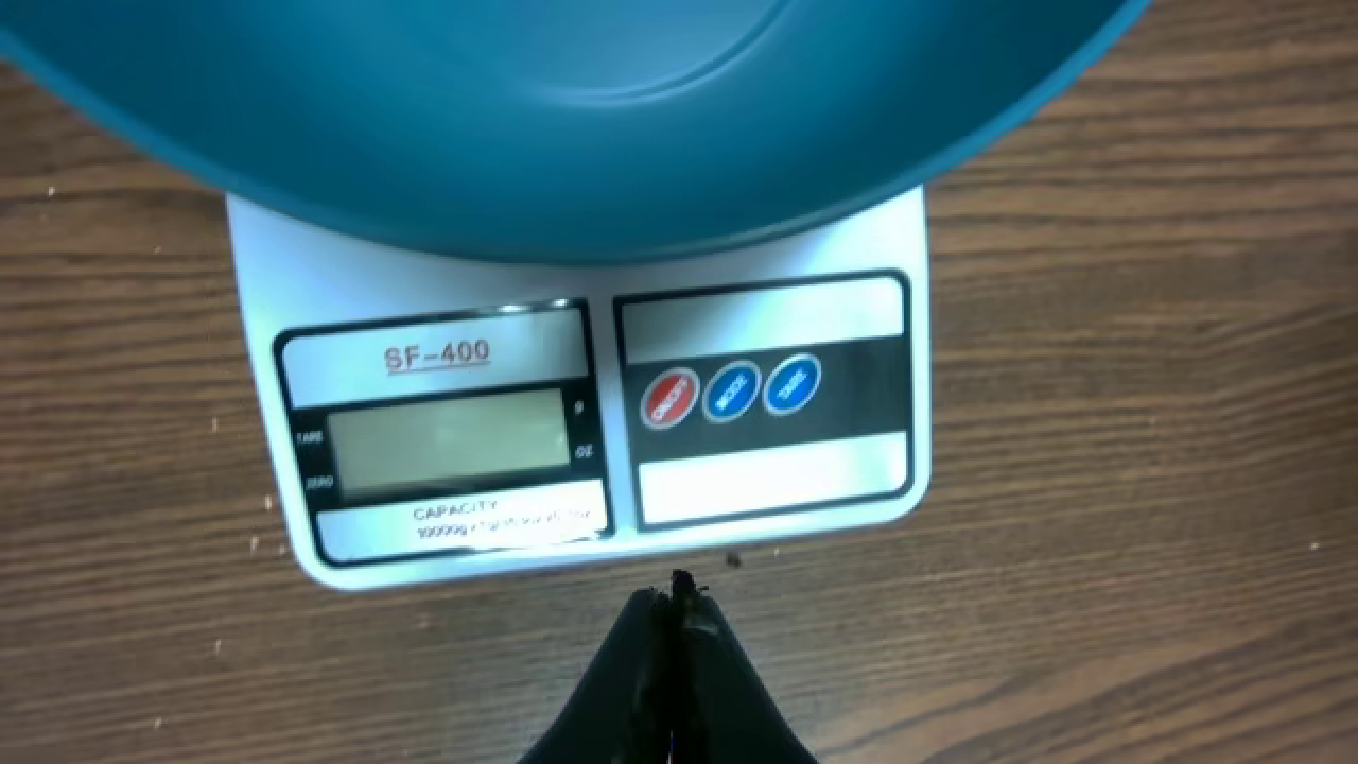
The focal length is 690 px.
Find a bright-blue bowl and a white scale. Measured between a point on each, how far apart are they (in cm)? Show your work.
Bright-blue bowl: pixel (554, 130), depth ~ 13.1 cm
White scale: pixel (535, 414), depth ~ 15.5 cm
Difference across the image ~ 5.6 cm
Depth difference = 15.5 - 13.1 = 2.4 cm
Straight-line distance = sqrt(difference across the image**2 + depth difference**2) = sqrt(5.6**2 + 2.4**2) = 6.1 cm
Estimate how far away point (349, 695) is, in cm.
17.4
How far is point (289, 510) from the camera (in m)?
0.154
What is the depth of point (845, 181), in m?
0.080
